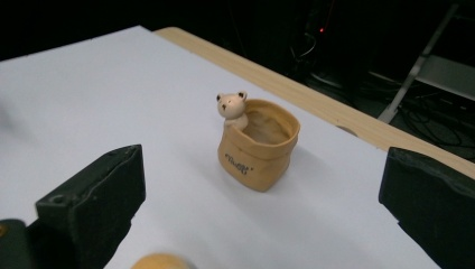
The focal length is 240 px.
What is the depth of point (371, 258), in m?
0.227
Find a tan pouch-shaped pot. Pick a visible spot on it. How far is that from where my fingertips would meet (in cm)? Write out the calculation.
Where the fingertips would meet: pixel (256, 148), depth ≈ 11.2 cm
Tan pouch-shaped pot: pixel (258, 145), depth ≈ 22.9 cm
Ahead = object depth − fingertip depth = 22.9 − 11.2 = 11.7 cm
Right of the fingertips ≈ 1.1 cm
Down from the fingertips ≈ 0.4 cm
Straight-line distance = √(ahead² + right² + down²) = √(11.7² + 1.1² + 0.4²) = 11.8 cm
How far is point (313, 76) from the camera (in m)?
1.752
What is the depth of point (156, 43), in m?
0.550
